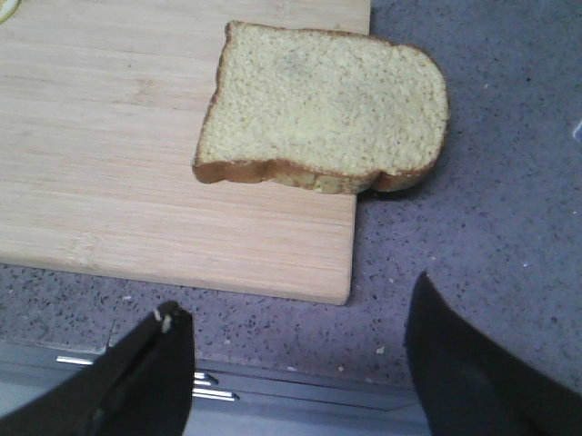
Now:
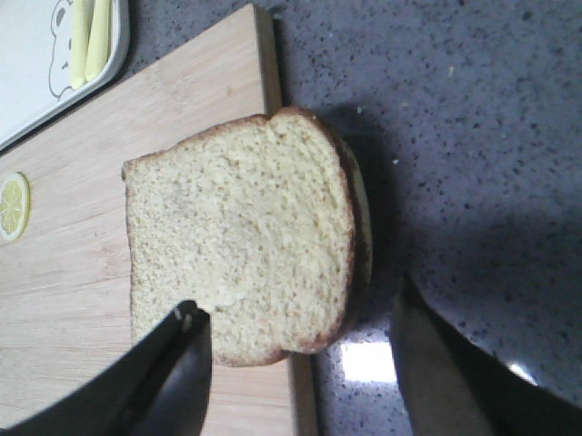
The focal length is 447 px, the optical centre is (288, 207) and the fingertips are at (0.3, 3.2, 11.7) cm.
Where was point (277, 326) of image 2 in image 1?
[380, 158]
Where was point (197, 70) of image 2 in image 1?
[309, 4]
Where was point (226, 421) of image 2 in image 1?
[275, 233]
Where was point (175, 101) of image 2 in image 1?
[278, 12]
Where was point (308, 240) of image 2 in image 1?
[415, 116]
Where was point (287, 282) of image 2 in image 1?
[393, 135]
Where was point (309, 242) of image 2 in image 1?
[415, 118]
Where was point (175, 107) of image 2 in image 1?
[276, 15]
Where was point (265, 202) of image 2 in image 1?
[383, 86]
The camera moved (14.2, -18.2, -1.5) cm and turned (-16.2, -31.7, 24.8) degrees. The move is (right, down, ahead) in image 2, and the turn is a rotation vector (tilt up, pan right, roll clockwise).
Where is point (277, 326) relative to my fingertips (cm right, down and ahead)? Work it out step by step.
Same point in image 1: (380, 158)
Lens distortion: small
Corrected for the turn = (380, 158) rotated by (16.2, 31.7, -24.8) degrees = (647, -140)
Disparity in y = -140 - 326 = -466 px
Pixels from centre = -140 - 207 = -347 px
Depth = (focal length × move down - pixels from centre × move ahead) / disparity = (447 × (-18.2) - (-347) × (-1.5)) / (-466) = (-8135.4 - 520.5) / (-466) = -8655.9 / (-466) = 18.6 cm
Right of the camera = (x - centre x) × depth / focal length = (277 - 288) × 18.6 / 447 = -0.5 cm
Down from the camera = (y - centre y) × depth / focal length = (326 - 207) × 18.6 / 447 = 5.0 cm
Offset = (right, down, depth) - fingertips = (-0.5, 5.0, 18.6) - (0.3, 3.2, 11.7) = (-0.8, 1.8, 6.9) cm
Between the fingers? no
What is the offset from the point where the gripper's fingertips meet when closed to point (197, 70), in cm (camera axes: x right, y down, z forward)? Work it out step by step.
Same point in image 1: (309, 4)
Lens distortion: small
Corrected for the turn = (309, 4) rotated by (16.2, 31.7, -24.8) degrees = (453, -275)
Disparity in y = -275 - 70 = -345 px
Pixels from centre = -275 - 207 = -482 px
Depth = (focal length × move down - pixels from centre × move ahead) / disparity = (447 × (-18.2) - (-482) × (-1.5)) / (-345) = (-8135.4 - 723) / (-345) = -8858.4 / (-345) = 25.7 cm
Right of the camera = (x - centre x) × depth / focal length = (197 - 288) × 25.7 / 447 = -5.2 cm
Down from the camera = (y - centre y) × depth / focal length = (70 - 207) × 25.7 / 447 = -7.9 cm
Offset = (right, down, depth) - fingertips = (-5.2, -7.9, 25.7) - (0.3, 3.2, 11.7) = (-5.5, -11.1, 14.0) cm
Between the fingers? no
